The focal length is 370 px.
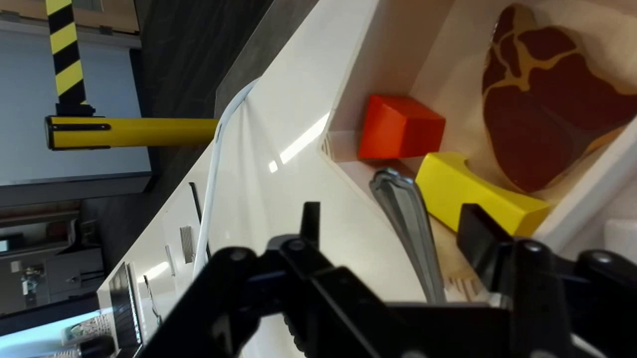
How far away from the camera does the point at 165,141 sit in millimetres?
848

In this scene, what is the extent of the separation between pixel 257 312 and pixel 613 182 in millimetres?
140

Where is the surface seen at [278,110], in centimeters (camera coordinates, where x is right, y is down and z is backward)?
(-4.4, -7.3, -37.9)

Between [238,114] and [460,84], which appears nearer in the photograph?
[460,84]

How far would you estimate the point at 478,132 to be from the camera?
21.1cm

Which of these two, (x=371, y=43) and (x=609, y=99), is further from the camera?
(x=371, y=43)

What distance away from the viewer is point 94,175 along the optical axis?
3607 millimetres

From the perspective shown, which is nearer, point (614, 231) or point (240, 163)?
point (614, 231)

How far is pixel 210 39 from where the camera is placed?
2.69 m

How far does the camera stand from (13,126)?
129.14 inches

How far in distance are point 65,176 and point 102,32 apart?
1767 mm

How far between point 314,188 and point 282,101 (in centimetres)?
9.9

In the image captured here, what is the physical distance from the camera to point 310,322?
0.10 metres

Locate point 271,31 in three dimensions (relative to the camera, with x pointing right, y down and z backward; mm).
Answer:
(-273, -814, -1996)

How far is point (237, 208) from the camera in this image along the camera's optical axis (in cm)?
47.4

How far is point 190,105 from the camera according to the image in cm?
312.7

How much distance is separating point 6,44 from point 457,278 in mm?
4562
